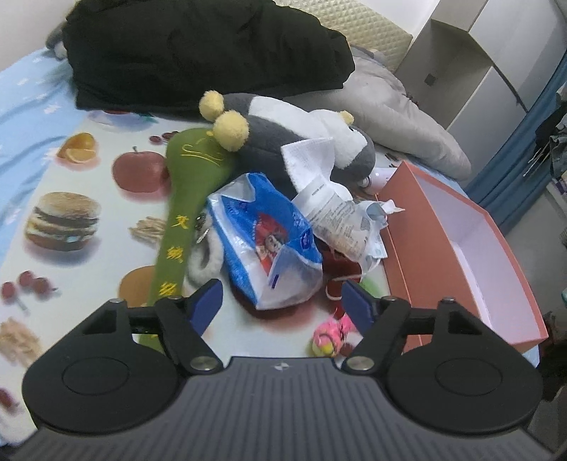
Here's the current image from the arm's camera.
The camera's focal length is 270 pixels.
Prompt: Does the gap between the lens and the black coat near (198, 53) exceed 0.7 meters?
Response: No

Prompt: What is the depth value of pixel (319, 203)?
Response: About 0.302 meters from the camera.

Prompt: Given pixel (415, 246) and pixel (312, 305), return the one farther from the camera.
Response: Pixel (415, 246) is the farther one.

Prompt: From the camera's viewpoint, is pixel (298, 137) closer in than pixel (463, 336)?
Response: No

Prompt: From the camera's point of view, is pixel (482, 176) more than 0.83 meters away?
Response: Yes

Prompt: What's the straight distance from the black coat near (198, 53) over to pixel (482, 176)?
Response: Close to 2.536 meters.

